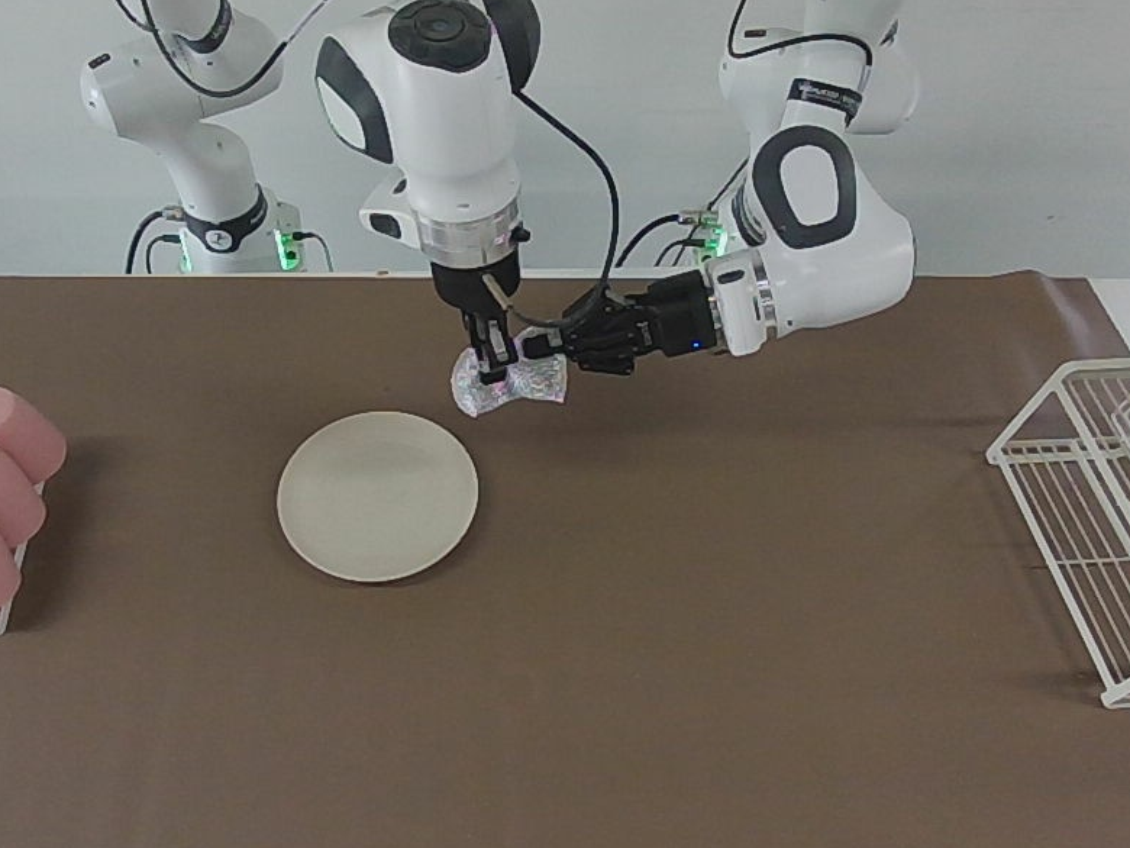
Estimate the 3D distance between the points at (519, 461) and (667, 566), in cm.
21.5
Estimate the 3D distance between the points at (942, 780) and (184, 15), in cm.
113.8
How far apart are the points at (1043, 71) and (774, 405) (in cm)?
115.1
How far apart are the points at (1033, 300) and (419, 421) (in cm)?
87.4
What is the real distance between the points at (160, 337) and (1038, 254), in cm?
199.3
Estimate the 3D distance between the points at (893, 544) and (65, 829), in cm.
89.7
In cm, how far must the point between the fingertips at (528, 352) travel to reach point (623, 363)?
9.6
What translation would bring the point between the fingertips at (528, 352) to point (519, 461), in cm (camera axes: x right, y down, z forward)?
-0.5, 10.9, 20.6
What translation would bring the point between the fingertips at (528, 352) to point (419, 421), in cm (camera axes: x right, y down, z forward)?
-12.5, 6.0, 21.2
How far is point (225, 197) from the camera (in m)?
1.234
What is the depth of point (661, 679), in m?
0.915
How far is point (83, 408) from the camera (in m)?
1.102
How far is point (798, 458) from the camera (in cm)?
107.4
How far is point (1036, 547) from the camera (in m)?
0.995
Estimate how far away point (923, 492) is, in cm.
104.9
